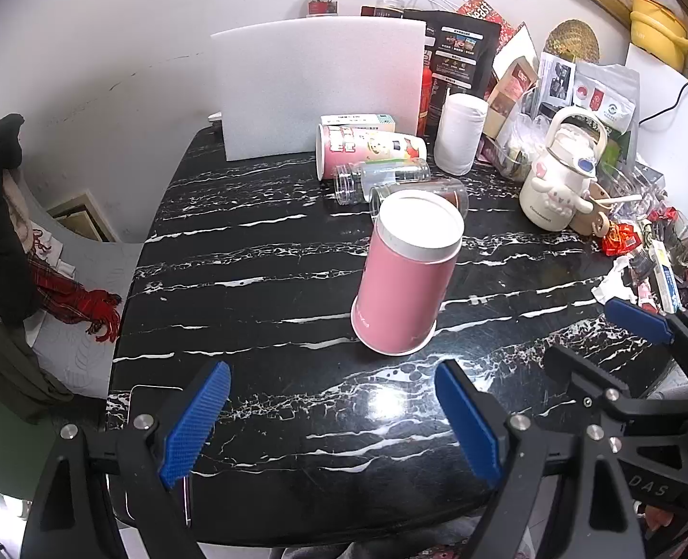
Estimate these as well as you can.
Please tell me the depth of the surface at [426, 283] as seen from the camera. Use centimeters.
=> Relative to the camera, the surface at [426, 283] sits at a depth of 20.0 centimeters.
Say the depth of the surface at [210, 76]. Use centimeters.
=> The surface at [210, 76] appears at a camera distance of 51.0 centimeters.
Find the distance between the surface at [247, 79] and the camera. Use centimeters.
=> The camera's distance to the surface at [247, 79] comes out to 39.2 centimeters.
How far into the scene is the surface at [102, 173], counting from the camera? Use centimeters.
=> The camera's distance to the surface at [102, 173] comes out to 61.5 centimeters.
How far does the surface at [246, 488] lie from the point of view of this shot? Use centimeters.
=> In this image, the depth of the surface at [246, 488] is roughly 19.8 centimeters.
